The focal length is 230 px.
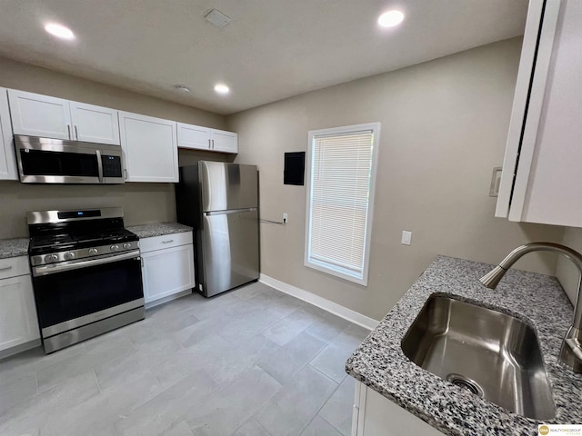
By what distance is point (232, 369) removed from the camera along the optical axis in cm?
193

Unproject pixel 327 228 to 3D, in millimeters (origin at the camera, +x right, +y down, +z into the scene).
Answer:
(432, 123, 2752)

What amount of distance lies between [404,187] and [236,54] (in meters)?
1.83

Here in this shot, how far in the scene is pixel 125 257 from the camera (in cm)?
238

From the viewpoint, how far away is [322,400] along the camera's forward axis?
5.53 feet

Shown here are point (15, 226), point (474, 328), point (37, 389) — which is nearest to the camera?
point (474, 328)

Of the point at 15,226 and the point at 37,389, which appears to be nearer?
the point at 37,389

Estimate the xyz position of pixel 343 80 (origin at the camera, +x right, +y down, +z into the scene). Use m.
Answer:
(0.53, -1.38, 2.36)

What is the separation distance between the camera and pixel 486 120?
5.66ft

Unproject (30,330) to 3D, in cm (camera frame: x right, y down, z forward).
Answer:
(-224, 97, 202)

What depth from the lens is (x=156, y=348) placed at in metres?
2.15

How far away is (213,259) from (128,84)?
2.19 meters

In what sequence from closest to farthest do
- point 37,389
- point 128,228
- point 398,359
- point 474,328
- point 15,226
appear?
point 398,359
point 474,328
point 37,389
point 15,226
point 128,228

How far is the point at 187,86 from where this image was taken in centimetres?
259

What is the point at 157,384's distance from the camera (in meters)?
1.78

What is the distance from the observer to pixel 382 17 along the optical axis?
1.46 meters

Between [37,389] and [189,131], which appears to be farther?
[189,131]

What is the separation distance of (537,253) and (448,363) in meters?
1.20

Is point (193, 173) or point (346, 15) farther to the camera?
point (193, 173)

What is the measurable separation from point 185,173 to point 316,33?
2.18 meters

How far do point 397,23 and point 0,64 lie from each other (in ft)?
10.7

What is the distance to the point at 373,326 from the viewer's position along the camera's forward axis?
2482 mm

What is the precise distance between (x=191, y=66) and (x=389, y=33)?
1.67 meters
